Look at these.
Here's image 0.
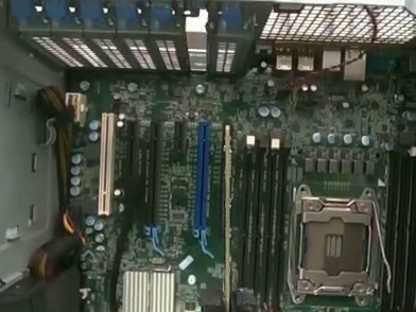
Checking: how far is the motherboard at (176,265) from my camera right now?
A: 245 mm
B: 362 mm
B
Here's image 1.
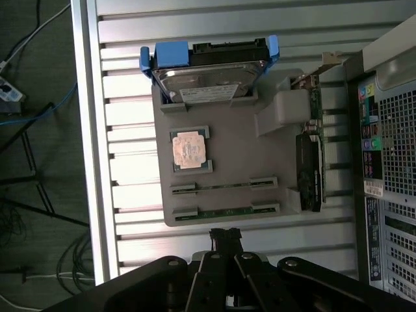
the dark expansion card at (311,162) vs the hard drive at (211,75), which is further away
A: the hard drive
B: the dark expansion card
B
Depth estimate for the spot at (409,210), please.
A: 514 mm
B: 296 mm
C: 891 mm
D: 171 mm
B
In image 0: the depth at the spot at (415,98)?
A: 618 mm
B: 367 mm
B
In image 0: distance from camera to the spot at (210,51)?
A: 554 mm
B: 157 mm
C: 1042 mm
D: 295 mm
D
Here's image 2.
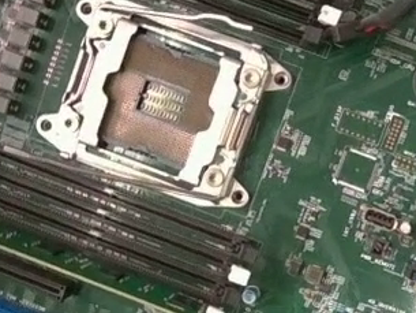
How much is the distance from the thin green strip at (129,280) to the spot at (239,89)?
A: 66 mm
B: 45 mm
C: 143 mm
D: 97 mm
D
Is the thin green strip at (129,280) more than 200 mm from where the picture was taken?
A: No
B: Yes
B
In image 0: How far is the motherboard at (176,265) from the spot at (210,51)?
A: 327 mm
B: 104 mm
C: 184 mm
C
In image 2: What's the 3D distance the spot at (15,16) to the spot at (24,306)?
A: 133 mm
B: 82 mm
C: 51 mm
A
